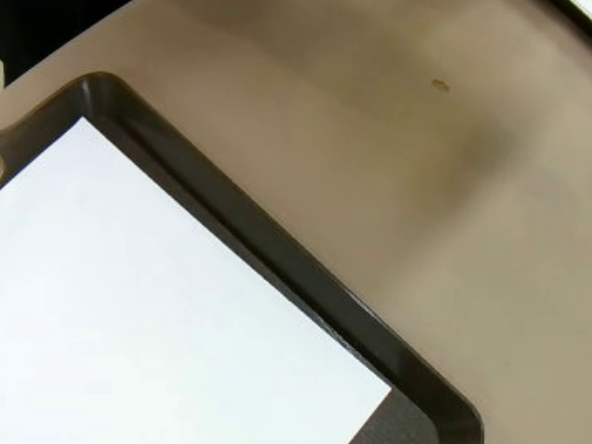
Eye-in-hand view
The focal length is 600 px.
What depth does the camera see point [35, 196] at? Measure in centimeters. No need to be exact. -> 39
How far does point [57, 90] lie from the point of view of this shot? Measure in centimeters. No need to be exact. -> 41
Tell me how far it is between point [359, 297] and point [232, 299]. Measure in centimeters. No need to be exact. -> 9
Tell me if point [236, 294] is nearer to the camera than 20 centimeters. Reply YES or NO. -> NO
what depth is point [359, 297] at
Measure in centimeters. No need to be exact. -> 41
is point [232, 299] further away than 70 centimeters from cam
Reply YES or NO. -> NO
